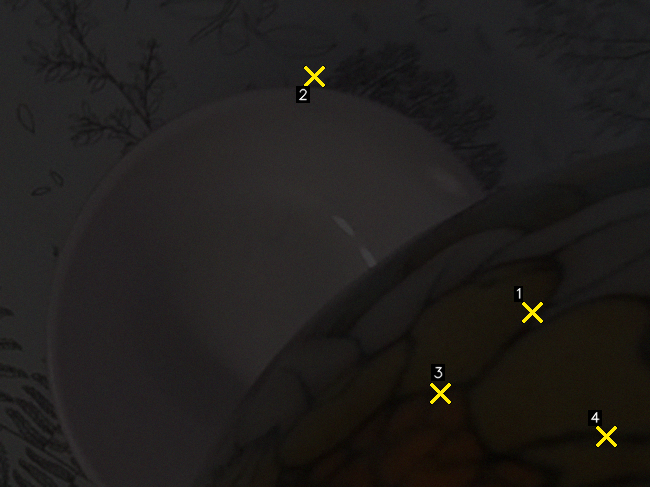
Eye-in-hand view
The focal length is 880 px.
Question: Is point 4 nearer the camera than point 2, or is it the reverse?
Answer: Point 4.

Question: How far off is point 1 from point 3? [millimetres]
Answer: 9 mm.

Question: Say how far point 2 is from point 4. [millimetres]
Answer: 209 mm.

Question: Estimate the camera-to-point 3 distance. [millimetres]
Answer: 65 mm.

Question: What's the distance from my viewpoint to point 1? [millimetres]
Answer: 66 mm.

